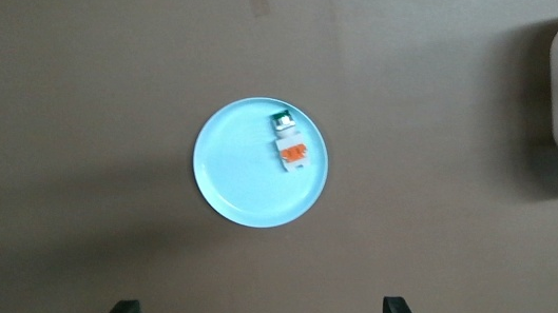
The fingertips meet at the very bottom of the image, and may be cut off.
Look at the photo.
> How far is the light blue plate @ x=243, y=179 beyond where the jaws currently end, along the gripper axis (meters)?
I'd say 0.417 meters.
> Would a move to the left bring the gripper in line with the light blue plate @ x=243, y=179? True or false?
True
